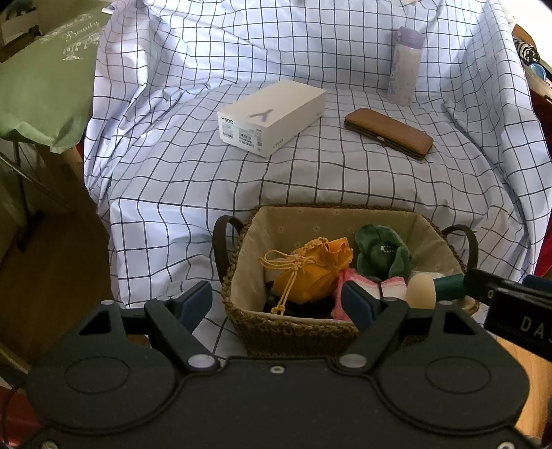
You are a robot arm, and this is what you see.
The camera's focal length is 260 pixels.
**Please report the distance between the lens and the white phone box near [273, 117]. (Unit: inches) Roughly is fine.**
13 inches.

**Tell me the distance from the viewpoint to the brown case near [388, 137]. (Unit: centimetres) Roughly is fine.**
36 centimetres.

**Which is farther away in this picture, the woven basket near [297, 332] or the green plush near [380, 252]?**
The green plush.

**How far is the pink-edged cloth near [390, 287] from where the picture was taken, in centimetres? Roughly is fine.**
23 centimetres.

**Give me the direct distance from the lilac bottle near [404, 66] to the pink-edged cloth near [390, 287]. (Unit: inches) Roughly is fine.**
18 inches.

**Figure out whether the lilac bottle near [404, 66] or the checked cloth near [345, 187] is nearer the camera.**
The checked cloth.

